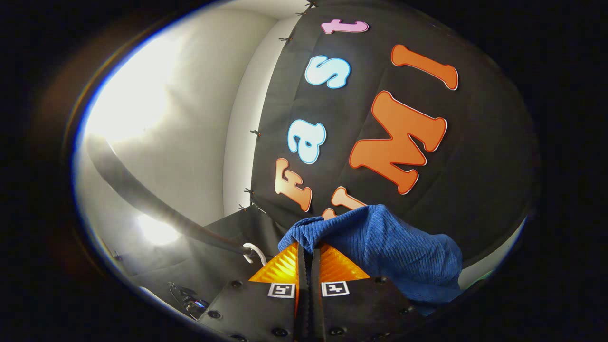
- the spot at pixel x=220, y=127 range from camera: 1.143 metres.
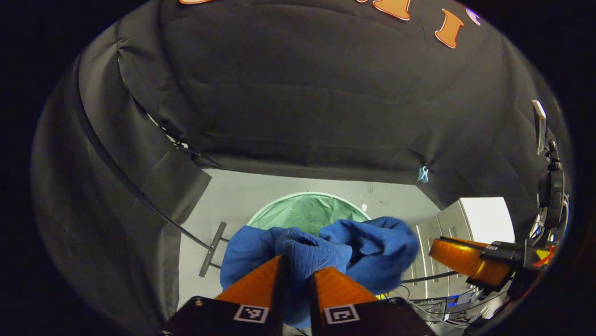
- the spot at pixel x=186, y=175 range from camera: 0.828 metres.
